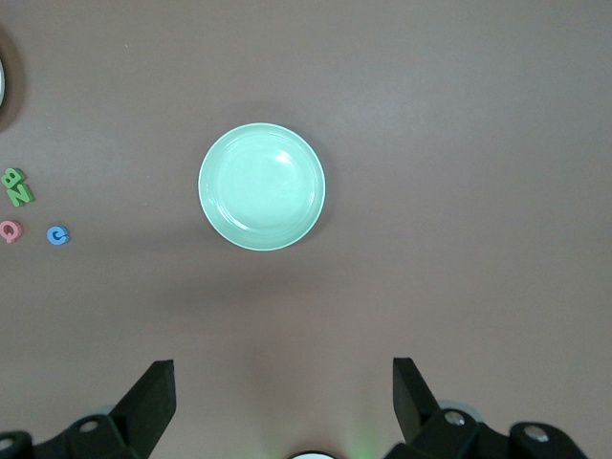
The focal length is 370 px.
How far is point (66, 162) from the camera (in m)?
0.60
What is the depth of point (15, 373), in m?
0.68
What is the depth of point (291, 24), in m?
0.55
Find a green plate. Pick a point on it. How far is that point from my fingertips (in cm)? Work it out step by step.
Where the fingertips would meet: at (283, 365), depth ≈ 16.4 cm
Green plate: at (262, 186), depth ≈ 59.5 cm
Ahead = object depth - fingertip depth = 59.5 - 16.4 = 43.1 cm
Right of the fingertips ≈ -6.3 cm
Down from the fingertips ≈ -13.0 cm
Distance = sqrt(ahead^2 + right^2 + down^2) = sqrt(43.1^2 + (-6.3)^2 + (-13.0)^2) = 45.5 cm
